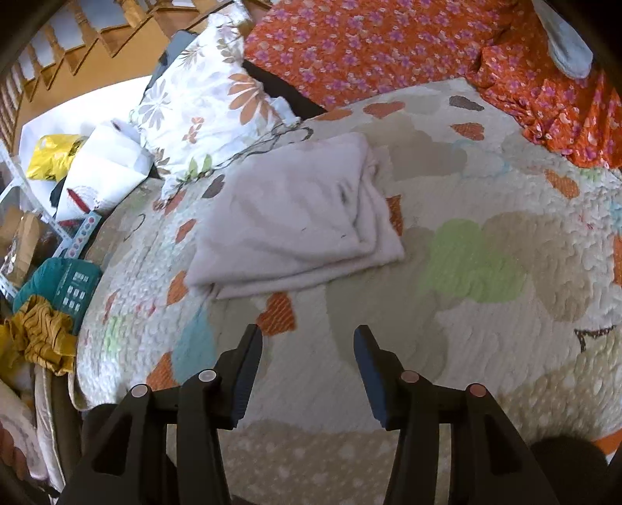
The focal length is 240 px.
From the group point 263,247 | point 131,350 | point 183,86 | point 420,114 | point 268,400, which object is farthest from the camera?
point 183,86

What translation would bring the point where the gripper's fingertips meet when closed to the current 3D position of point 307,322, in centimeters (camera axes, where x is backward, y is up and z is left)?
(-6.9, -0.9, 0.1)

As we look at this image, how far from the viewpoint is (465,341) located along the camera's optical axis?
0.14 meters

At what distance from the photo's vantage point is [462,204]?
20.4 cm

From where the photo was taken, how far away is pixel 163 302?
312 millimetres

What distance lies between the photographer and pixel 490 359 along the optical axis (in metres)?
0.12

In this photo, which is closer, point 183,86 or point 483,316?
point 483,316

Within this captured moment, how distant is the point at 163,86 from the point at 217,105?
0.706 ft

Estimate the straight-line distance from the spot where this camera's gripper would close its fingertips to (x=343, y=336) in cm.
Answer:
5.9

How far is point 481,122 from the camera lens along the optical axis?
0.26 meters

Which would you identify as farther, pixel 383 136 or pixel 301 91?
pixel 301 91

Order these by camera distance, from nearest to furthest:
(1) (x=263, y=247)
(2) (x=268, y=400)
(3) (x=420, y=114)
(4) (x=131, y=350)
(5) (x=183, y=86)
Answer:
(2) (x=268, y=400) < (1) (x=263, y=247) < (4) (x=131, y=350) < (3) (x=420, y=114) < (5) (x=183, y=86)

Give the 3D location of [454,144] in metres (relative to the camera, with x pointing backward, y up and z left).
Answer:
(-0.258, 0.175, -0.208)

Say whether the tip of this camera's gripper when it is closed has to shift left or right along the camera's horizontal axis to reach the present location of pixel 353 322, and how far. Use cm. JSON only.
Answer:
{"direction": "right", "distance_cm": 3.5}

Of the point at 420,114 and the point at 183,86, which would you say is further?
the point at 183,86

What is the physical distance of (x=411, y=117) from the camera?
32.6 centimetres

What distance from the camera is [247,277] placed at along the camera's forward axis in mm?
223

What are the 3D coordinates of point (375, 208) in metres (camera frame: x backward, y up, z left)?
(-0.210, 0.055, -0.063)

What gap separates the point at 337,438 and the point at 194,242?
36.4cm

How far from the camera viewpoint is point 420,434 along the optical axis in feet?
0.16

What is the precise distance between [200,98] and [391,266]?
0.57 m

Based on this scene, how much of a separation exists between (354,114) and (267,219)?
0.34 m

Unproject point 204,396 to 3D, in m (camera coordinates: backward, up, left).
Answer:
(-0.063, -0.041, 0.033)

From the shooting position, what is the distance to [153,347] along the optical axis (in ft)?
0.87

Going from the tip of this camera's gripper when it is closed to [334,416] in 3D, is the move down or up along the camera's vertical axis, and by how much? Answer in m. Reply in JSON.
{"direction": "down", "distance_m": 0.069}

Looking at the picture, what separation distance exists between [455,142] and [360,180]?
0.598 feet

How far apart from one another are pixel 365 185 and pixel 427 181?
0.08 m
